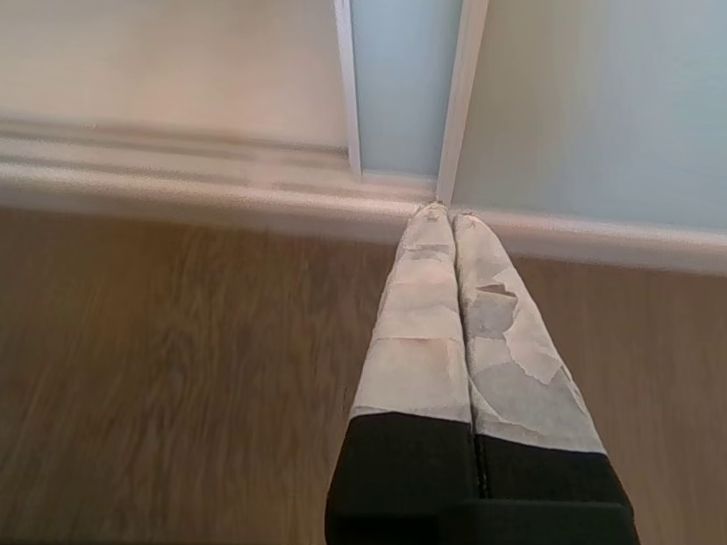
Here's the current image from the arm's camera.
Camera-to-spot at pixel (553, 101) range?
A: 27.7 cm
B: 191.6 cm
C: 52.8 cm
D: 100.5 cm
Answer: C: 52.8 cm
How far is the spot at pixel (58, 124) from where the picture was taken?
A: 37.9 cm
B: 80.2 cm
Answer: B: 80.2 cm
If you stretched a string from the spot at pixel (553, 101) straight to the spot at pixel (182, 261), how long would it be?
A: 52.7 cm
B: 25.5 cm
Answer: A: 52.7 cm
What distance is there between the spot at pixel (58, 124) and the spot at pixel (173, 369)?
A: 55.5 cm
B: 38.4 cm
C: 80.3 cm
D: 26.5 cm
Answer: B: 38.4 cm
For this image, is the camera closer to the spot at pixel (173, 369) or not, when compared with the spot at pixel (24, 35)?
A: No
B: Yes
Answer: B: Yes
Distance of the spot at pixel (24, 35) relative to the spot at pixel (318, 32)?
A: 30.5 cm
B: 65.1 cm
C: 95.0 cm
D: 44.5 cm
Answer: D: 44.5 cm
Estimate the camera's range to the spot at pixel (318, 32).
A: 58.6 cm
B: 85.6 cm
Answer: B: 85.6 cm
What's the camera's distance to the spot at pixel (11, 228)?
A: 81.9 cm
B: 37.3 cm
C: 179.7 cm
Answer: A: 81.9 cm
